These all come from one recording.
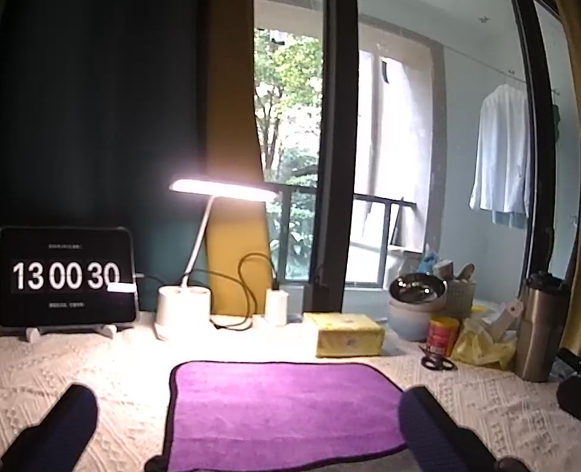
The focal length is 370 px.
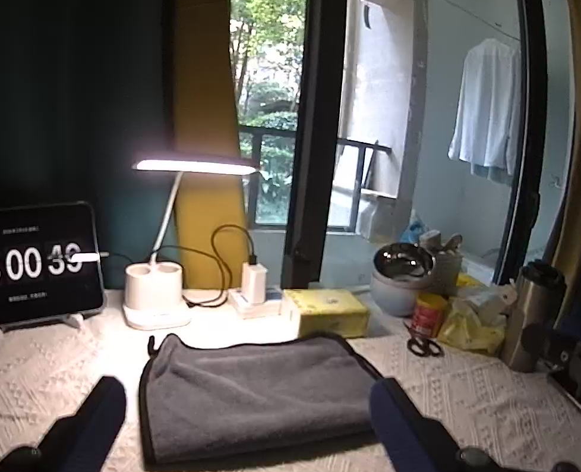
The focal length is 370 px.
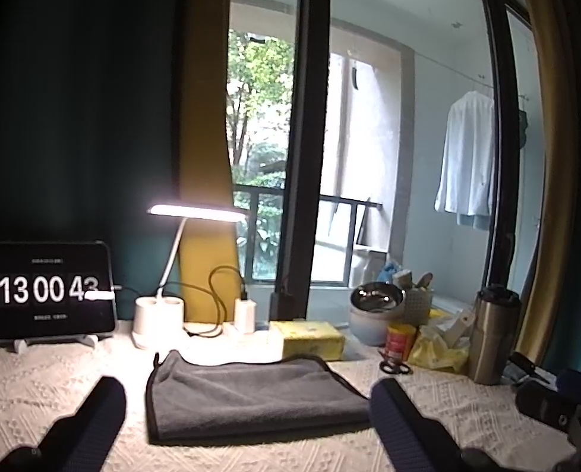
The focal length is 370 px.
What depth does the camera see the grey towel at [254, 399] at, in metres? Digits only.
0.44

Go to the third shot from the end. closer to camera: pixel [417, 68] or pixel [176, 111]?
pixel [176, 111]

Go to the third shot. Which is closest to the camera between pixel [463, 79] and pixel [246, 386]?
pixel [246, 386]

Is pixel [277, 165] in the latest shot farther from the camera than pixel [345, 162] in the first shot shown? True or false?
True.

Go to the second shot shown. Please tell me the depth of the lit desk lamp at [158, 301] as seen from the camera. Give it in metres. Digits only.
0.53

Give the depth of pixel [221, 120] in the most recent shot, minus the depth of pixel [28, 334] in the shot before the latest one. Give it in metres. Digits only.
0.22

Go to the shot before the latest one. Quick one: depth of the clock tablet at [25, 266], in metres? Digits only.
0.43

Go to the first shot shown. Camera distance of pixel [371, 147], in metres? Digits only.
2.79

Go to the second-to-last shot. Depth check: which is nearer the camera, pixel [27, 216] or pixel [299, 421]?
pixel [299, 421]

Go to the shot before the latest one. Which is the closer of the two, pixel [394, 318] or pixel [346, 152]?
pixel [394, 318]

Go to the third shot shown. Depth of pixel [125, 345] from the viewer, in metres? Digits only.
0.57

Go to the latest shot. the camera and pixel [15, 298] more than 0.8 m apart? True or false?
False.

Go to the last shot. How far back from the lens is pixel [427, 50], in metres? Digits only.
2.55

